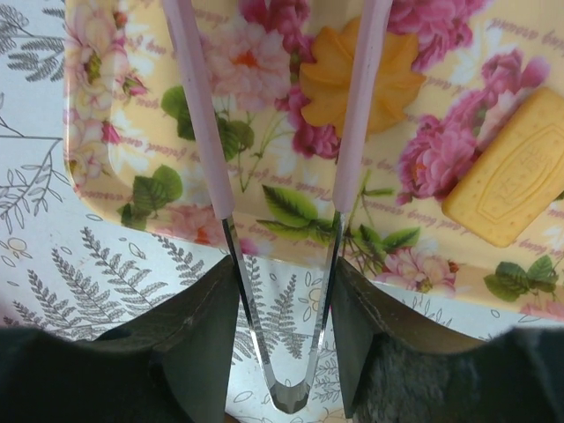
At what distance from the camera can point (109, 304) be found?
0.601 feet

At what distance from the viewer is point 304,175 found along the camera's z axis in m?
0.153

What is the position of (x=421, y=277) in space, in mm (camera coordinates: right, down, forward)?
(59, 28, 159)

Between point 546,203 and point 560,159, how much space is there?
0.017 meters

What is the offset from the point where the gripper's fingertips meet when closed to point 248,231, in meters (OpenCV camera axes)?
(-0.014, -0.012, 0.007)

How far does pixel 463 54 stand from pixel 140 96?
0.118m

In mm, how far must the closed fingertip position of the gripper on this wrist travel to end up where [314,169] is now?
39

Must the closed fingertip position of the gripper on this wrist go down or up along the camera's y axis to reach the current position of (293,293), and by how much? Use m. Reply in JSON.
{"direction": "down", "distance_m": 0.019}

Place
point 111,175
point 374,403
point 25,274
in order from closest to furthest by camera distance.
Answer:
point 374,403
point 111,175
point 25,274

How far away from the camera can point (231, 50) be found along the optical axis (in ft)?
0.444

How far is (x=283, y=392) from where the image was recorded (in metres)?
0.202

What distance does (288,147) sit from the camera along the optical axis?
0.487ft

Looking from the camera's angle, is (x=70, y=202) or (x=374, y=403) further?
(x=70, y=202)

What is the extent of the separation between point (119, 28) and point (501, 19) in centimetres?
13.2

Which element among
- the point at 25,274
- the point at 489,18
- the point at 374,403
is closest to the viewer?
the point at 374,403

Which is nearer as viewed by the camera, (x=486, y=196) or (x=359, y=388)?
(x=359, y=388)

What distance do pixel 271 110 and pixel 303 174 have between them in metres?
0.028

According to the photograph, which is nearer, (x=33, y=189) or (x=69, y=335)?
(x=33, y=189)

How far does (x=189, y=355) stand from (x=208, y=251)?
0.102 meters

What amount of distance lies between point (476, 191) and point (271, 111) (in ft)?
0.274

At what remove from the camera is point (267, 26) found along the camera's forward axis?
0.132 metres

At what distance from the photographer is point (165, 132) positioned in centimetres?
14.8

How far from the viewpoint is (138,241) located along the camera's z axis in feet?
0.560

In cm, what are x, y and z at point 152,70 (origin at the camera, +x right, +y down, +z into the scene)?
(-4.7, -5.1, 13.9)

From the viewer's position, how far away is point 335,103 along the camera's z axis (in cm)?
14.0

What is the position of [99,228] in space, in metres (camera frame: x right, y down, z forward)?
(-0.081, 0.008, 0.168)

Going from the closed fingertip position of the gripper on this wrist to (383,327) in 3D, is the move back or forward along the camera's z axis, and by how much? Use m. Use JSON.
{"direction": "back", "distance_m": 0.073}
